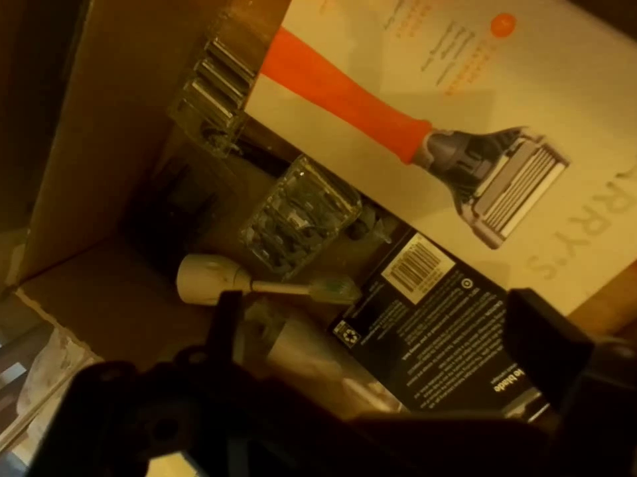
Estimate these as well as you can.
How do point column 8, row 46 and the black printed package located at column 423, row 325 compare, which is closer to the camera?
Point column 8, row 46.

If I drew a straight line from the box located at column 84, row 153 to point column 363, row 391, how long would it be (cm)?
22.1 cm.

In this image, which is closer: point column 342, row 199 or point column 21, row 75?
Point column 21, row 75.

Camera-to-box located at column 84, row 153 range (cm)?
24.5 cm.

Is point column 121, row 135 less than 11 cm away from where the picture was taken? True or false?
False.

